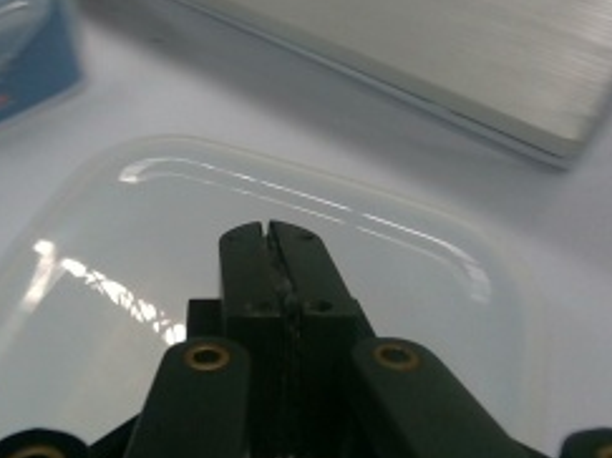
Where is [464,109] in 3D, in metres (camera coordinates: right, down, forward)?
(0.068, -0.052, 0.253)

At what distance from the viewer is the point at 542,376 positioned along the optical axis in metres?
0.196

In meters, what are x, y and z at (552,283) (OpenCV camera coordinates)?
(0.089, 0.020, 0.217)

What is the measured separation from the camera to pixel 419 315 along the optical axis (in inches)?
8.09

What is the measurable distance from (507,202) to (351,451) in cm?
18.4

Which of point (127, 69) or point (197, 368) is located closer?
point (197, 368)

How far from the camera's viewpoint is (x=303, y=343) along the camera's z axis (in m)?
0.078

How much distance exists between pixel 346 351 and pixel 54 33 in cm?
21.6

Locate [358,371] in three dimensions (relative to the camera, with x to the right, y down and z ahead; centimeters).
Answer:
(0.6, 1.8, 7.0)

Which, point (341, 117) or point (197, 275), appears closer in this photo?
point (197, 275)

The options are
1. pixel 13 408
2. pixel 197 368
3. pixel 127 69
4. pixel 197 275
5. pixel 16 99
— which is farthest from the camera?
pixel 127 69

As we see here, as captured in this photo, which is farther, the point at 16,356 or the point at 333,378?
the point at 16,356

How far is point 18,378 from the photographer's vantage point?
0.177 metres

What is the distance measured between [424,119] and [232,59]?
100 millimetres

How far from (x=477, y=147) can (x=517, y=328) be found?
0.086m

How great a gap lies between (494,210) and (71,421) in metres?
0.180

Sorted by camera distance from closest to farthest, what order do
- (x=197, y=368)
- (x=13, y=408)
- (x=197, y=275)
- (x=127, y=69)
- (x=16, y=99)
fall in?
(x=197, y=368) < (x=13, y=408) < (x=197, y=275) < (x=16, y=99) < (x=127, y=69)

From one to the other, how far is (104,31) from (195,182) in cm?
12.4

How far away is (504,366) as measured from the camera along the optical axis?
19.7cm

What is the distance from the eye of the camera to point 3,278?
0.198 meters

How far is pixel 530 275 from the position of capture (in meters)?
0.219

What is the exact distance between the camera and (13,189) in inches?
8.78

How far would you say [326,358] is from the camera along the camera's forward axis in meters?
0.079
